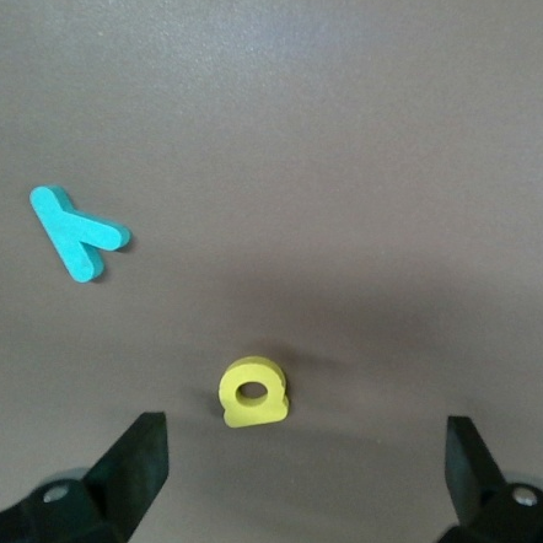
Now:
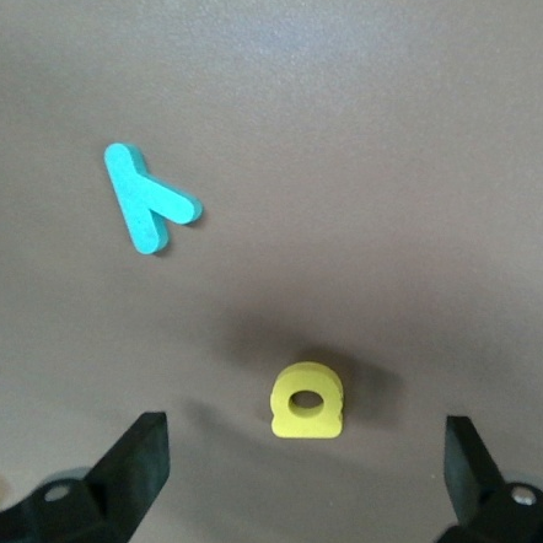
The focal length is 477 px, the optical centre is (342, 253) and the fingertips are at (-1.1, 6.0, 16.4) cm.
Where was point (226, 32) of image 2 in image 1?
[126, 74]
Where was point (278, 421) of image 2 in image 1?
[229, 414]
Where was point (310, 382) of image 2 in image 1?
[253, 374]
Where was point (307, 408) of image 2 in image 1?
[254, 398]
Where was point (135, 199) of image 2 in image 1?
[66, 234]
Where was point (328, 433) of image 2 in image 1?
[275, 417]
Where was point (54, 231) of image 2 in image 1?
out of view
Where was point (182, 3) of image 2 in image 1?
[81, 52]
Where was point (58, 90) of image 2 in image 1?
out of view
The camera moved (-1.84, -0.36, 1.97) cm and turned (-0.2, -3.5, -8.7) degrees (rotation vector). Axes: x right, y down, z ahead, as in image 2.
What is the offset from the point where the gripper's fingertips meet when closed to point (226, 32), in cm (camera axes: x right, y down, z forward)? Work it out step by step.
Same point in image 1: (126, 74)
Lens distortion: small
Corrected for the turn = (126, 74) rotated by (0.2, 3.5, 8.7) degrees = (189, 49)
Shift in x = 189 - 226 = -37 px
Pixels from centre = 189 - 342 = -153 px
Depth = (focal length × move right - pixels from centre × move ahead) / shift = (477 × (-1.84) - (-153) × 1.97) / (-37) = (-877.68 - (-301.41)) / (-37) = -576.27 / (-37) = 15.6 cm
Right of the camera = (x - centre x) × depth / focal length = (226 - 342) × 15.6 / 477 = -3.8 cm
Down from the camera = (y - centre y) × depth / focal length = (32 - 253) × 15.6 / 477 = -7.2 cm
From the fingertips = (right, down, depth) - fingertips = (-3.8, -7.2, 15.6) - (-1.1, 6.0, 16.4) = (-2.7, -13.2, -0.8) cm
Would the fingertips close on that exact spot? no
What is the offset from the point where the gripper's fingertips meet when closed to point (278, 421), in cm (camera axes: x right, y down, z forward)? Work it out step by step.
Same point in image 1: (229, 414)
Lens distortion: small
Corrected for the turn = (229, 414) rotated by (0.2, 3.5, 8.7) degrees = (237, 393)
Shift in x = 237 - 278 = -41 px
Pixels from centre = 237 - 342 = -105 px
Depth = (focal length × move right - pixels from centre × move ahead) / shift = (477 × (-1.84) - (-105) × 1.97) / (-41) = (-877.68 - (-206.85)) / (-41) = -670.83 / (-41) = 16.4 cm
Right of the camera = (x - centre x) × depth / focal length = (278 - 342) × 16.4 / 477 = -2.2 cm
Down from the camera = (y - centre y) × depth / focal length = (421 - 253) × 16.4 / 477 = 5.8 cm
From the fingertips = (right, down, depth) - fingertips = (-2.2, 5.8, 16.4) - (-1.1, 6.0, 16.4) = (-1.1, -0.2, 0.0) cm
Would the fingertips close on that exact spot? yes
